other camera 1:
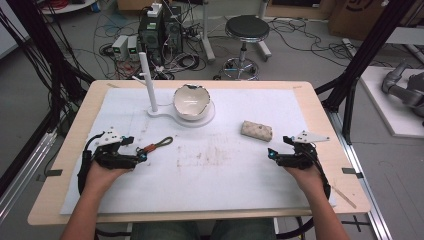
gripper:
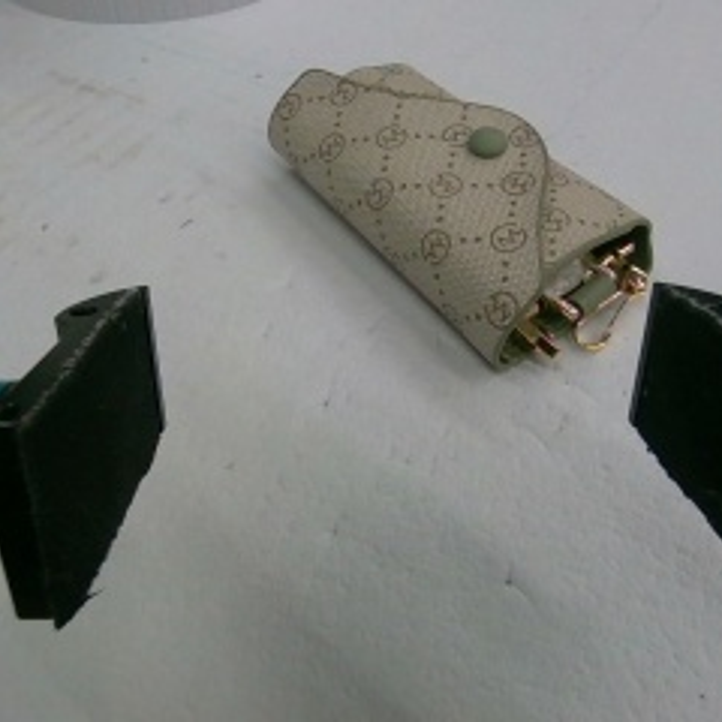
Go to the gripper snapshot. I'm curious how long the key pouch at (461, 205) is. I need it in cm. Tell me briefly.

Estimated 12 centimetres.

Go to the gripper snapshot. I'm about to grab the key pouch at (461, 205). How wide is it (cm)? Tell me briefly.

The key pouch at (461, 205): about 5 centimetres.

